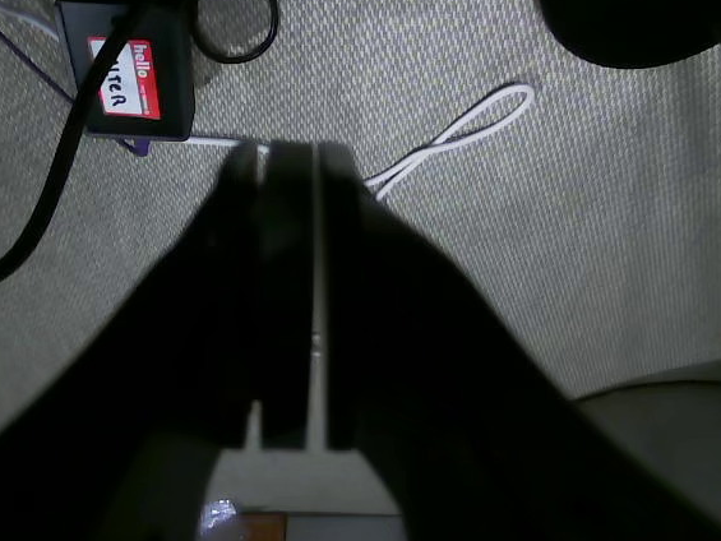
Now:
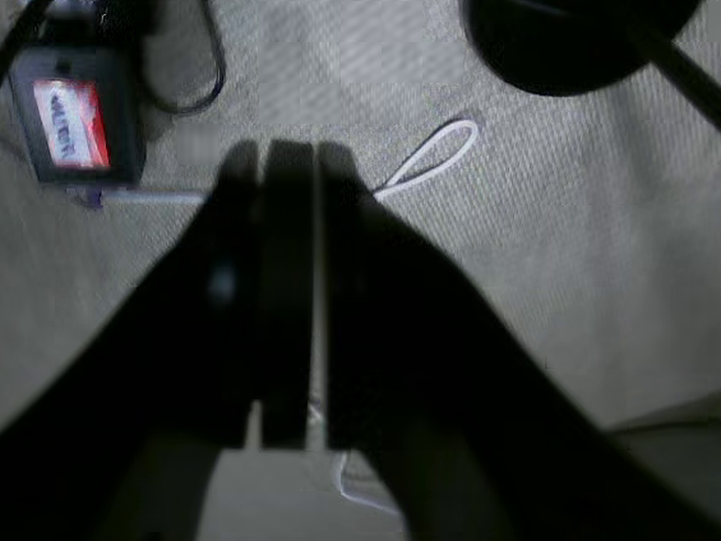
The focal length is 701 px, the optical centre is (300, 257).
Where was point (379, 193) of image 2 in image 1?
[421, 153]
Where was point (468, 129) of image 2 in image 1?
[524, 94]
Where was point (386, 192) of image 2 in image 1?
[430, 150]
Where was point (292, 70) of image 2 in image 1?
[349, 25]
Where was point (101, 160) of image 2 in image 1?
[151, 112]
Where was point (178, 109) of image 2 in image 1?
[228, 56]
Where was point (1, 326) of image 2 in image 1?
[40, 254]
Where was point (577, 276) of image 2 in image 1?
[613, 240]
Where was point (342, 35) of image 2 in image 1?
out of view
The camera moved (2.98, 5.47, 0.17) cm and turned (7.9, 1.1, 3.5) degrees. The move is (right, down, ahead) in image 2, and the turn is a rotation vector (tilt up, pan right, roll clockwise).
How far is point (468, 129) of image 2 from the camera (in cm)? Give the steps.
Same point in image 1: (524, 94)
Lens distortion: small
With the camera's turn undone = (524, 94) rotated by (-7.9, -1.1, -3.5) degrees = (497, 181)
Disparity in y = 181 - 129 = 52 px
Pixels from centre = 181 - 257 = -76 px
Depth = (focal length * move down - pixels from centre * move ahead) / disparity = (701 * 5.47 - (-76) * 0.17) / 52 = (3834.47 - (-12.92)) / 52 = 3847.39 / 52 = 74.0 cm
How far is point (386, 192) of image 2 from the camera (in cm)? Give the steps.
Same point in image 1: (430, 150)
Lens distortion: small
With the camera's turn undone = (430, 150) rotated by (-7.9, -1.1, -3.5) degrees = (411, 240)
Disparity in y = 240 - 192 = 48 px
Pixels from centre = 240 - 257 = -17 px
Depth = (focal length * move down - pixels from centre * move ahead) / disparity = (701 * 5.47 - (-17) * 0.17) / 48 = (3834.47 - (-2.89)) / 48 = 3837.36 / 48 = 79.9 cm
